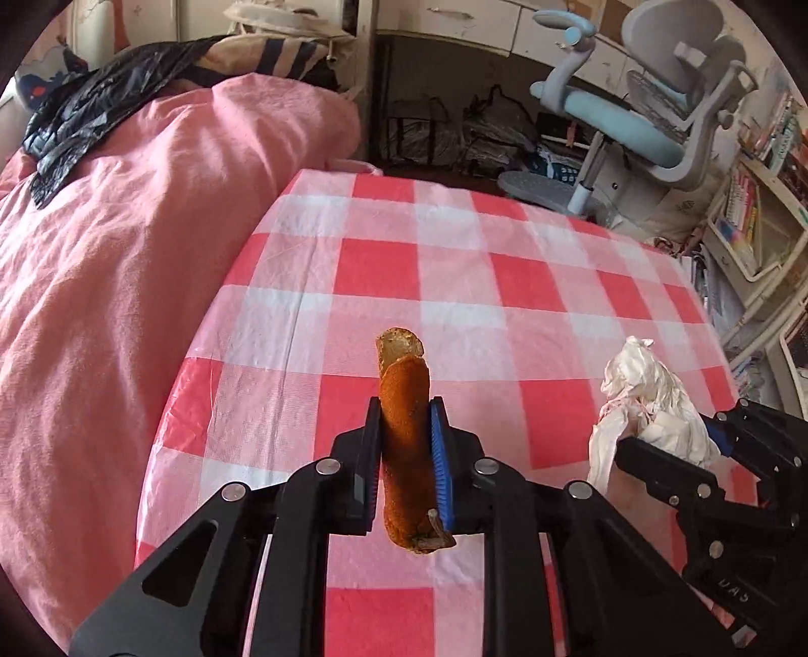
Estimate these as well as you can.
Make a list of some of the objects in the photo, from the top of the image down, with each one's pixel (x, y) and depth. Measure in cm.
1. clear plastic bag: [497, 128], 110.0 cm
2. clear plastic bag: [422, 132], 107.2 cm

